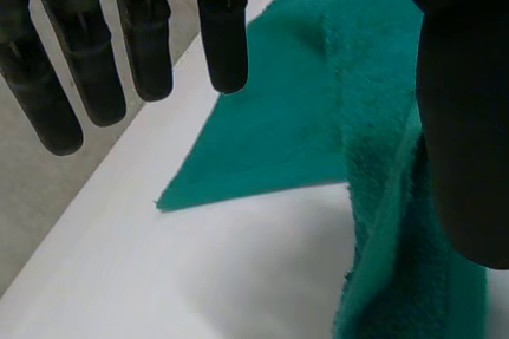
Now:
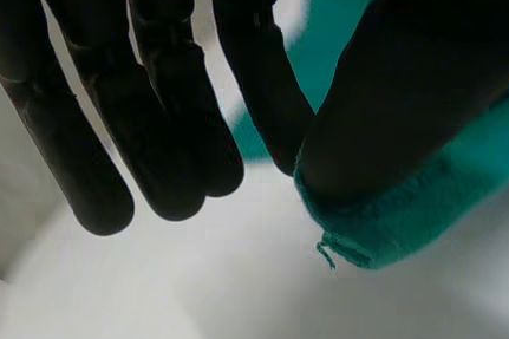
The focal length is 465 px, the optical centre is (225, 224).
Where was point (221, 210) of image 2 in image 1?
[182, 249]
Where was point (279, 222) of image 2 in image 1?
[234, 259]
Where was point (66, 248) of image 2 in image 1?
[42, 291]
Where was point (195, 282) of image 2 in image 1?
[161, 323]
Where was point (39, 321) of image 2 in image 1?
out of view
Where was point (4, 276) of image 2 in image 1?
out of view
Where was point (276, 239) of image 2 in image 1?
[232, 276]
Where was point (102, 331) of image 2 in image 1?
out of view
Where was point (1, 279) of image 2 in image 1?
out of view
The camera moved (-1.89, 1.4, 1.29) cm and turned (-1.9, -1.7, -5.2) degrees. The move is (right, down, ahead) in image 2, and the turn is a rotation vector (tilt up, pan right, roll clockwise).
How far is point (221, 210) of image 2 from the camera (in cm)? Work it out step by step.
Same point in image 1: (182, 249)
Lens distortion: small
With the camera's turn undone = (182, 249) rotated by (1.9, 1.7, 5.2) degrees = (195, 230)
Shift in x = 195 - 221 = -26 px
Pixels from centre = 195 - 225 = -30 px
Depth = (focal length · move right - pixels from centre · move ahead) / shift = (465 · (-1.89) - (-30) · 1.29) / (-26) = (-878.85 - (-38.7)) / (-26) = -840.15 / (-26) = 32.3 cm
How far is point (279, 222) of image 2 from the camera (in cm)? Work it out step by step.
Same point in image 1: (234, 259)
Lens distortion: small
With the camera's turn undone = (234, 259) rotated by (1.9, 1.7, 5.2) degrees = (245, 245)
Shift in x = 245 - 279 = -34 px
Pixels from centre = 245 - 225 = 20 px
Depth = (focal length · move right - pixels from centre · move ahead) / shift = (465 · (-1.89) - 20 · 1.29) / (-34) = (-878.85 - 25.8) / (-34) = -904.65 / (-34) = 26.6 cm
